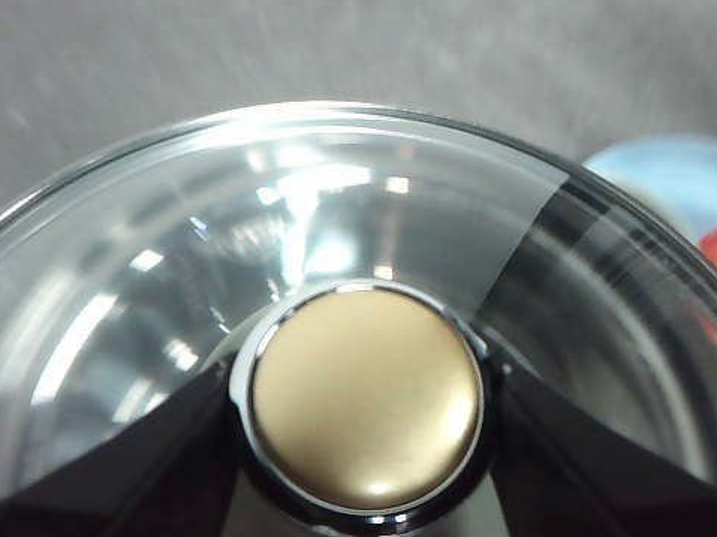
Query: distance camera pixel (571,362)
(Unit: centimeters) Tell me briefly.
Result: From the viewpoint of this photo, pixel (571,362) is 18.6 cm away.
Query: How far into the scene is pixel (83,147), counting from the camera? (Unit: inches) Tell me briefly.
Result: The distance from the camera to pixel (83,147) is 16.9 in.
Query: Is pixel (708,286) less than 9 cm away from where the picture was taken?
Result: No
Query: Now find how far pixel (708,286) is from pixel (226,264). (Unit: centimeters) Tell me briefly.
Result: Measured in 3D, the distance from pixel (226,264) to pixel (708,286) is 12.8 cm.
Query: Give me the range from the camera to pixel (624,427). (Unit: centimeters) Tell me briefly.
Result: In camera coordinates, pixel (624,427) has a depth of 17.6 cm.
